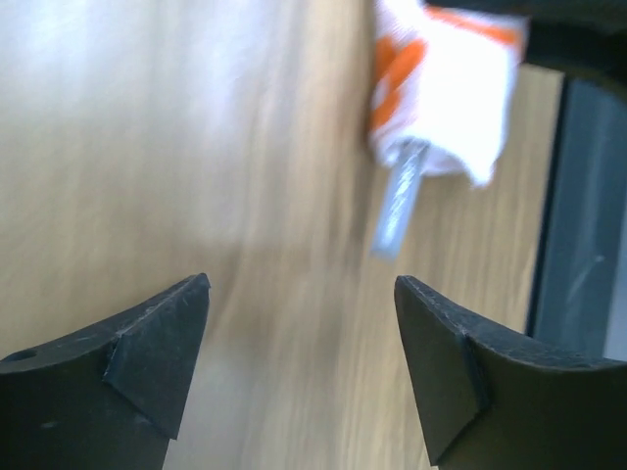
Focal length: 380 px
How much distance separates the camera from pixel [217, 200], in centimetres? approximately 15.7 centimetres
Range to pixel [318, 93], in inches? approximately 7.0 inches
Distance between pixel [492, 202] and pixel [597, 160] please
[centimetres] approximately 15.0 centimetres
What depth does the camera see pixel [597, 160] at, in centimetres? approximately 32.7 centimetres
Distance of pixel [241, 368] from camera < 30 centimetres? yes
